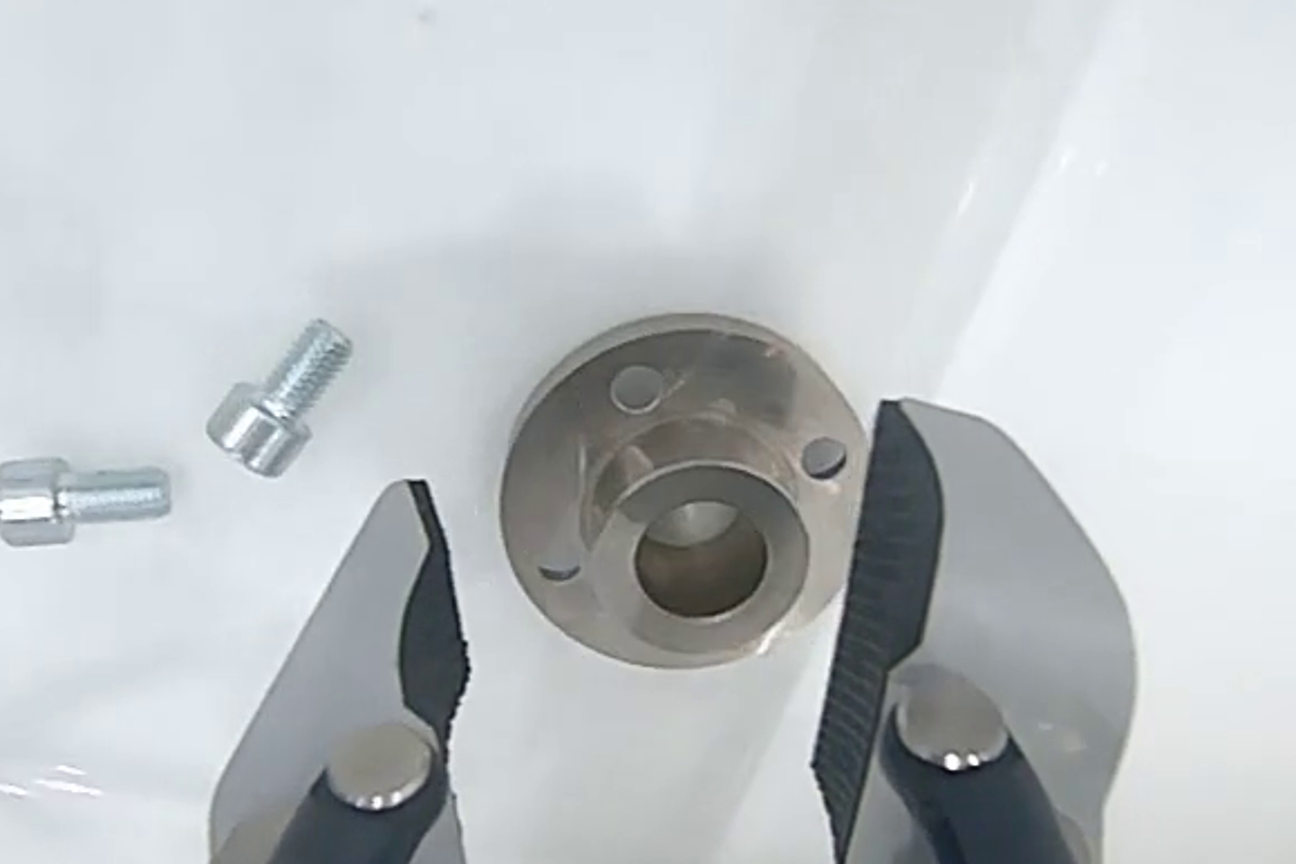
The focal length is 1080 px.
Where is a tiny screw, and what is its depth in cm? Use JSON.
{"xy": [263, 421], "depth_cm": 15.5}
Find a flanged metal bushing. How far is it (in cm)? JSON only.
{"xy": [681, 495], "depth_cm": 14.0}
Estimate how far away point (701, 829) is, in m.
0.189
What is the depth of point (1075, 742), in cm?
8.6
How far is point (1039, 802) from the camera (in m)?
0.079
